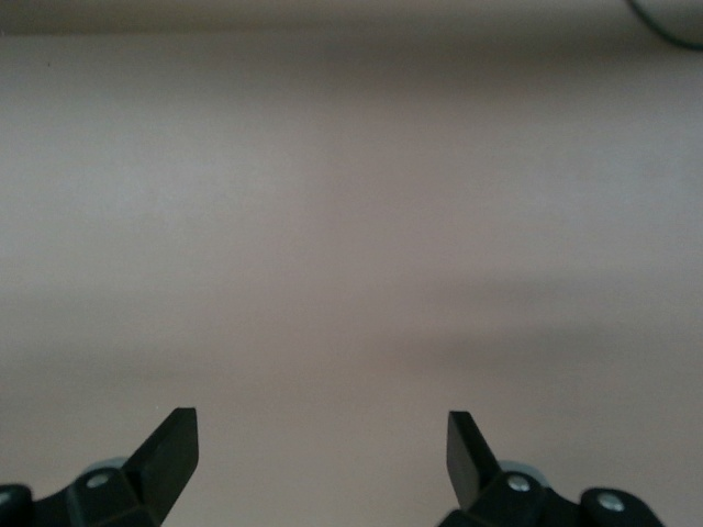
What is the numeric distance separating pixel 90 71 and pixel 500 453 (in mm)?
695

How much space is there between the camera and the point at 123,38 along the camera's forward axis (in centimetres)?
50.0

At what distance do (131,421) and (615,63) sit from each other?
2.445ft

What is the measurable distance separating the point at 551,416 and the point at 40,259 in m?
0.677

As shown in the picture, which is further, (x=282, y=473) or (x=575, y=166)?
(x=282, y=473)

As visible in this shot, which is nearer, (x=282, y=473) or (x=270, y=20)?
(x=270, y=20)

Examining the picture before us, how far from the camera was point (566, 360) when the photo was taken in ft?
1.751

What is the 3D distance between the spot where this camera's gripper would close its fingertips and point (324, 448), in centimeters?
42.4

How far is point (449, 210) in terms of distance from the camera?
51.7 cm

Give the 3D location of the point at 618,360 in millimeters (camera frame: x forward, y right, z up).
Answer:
(533, 335, -121)

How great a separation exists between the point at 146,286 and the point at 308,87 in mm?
315

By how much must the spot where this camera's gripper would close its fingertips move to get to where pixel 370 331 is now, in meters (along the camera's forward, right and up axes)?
(0.369, 0.031, -0.023)

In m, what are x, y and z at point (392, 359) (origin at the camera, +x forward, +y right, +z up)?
(0.535, 0.048, -0.119)

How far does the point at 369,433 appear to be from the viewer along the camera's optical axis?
54.5 cm

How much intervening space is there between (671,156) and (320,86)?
1.416ft

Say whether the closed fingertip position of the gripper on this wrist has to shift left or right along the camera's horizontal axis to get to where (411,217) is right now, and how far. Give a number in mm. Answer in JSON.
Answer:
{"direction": "right", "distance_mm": 80}

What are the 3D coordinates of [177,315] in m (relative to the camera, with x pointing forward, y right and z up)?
(0.533, -0.222, -0.063)

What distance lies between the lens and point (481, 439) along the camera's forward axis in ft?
0.410

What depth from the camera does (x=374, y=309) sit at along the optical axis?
53.0 cm

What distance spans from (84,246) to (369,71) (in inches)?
16.17

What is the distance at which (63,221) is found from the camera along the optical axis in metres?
0.522

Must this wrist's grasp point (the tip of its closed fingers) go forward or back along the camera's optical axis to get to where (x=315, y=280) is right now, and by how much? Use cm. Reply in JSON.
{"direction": "forward", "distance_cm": 36.3}

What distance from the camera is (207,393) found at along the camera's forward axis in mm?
542

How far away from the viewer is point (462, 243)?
1.708ft

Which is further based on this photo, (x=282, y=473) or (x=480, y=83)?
(x=282, y=473)
